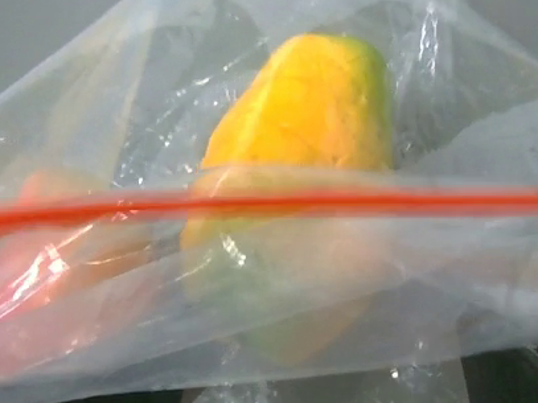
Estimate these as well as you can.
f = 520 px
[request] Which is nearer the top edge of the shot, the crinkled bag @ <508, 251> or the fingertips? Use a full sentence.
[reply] The crinkled bag @ <508, 251> is closer to the top edge than the fingertips.
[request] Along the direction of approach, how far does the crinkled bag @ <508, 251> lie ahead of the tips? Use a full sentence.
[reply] The remaining forward travel before the fingers are even with the crinkled bag @ <508, 251> is 1.2 in.
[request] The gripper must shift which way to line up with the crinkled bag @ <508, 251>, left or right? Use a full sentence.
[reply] The crinkled bag @ <508, 251> is positioned to the gripper's right.
